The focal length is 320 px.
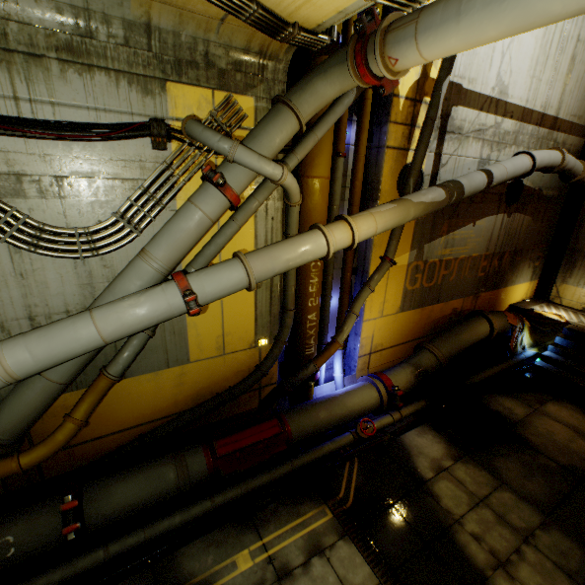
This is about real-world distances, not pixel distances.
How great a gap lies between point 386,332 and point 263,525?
542cm

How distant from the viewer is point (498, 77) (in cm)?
769

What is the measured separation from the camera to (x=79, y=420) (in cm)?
439

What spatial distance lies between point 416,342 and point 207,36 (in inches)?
345

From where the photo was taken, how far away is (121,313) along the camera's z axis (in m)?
3.98

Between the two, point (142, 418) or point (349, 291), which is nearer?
point (142, 418)

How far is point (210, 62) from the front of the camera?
15.2 feet

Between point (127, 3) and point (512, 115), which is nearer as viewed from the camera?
point (127, 3)

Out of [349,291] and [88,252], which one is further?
[349,291]

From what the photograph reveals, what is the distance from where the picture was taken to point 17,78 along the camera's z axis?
12.3 feet

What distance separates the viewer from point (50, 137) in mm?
4047

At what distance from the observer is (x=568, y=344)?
9.74m

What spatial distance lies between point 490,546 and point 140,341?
6351mm

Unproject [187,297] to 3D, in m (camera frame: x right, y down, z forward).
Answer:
(-1.33, 0.07, 4.08)

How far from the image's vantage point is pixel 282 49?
4858 mm

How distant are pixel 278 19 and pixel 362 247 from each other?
15.5 feet

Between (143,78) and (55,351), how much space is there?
3.66 metres

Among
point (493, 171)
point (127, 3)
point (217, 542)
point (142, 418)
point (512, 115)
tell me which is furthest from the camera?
point (512, 115)

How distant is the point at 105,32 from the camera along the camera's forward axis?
3.98 meters

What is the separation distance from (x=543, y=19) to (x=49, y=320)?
21.1ft

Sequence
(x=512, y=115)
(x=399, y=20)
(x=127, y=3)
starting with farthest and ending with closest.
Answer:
(x=512, y=115), (x=127, y=3), (x=399, y=20)

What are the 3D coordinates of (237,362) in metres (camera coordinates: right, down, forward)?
(-1.12, 1.45, 6.49)

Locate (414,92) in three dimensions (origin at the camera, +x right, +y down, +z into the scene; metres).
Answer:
(2.55, -4.15, 6.59)
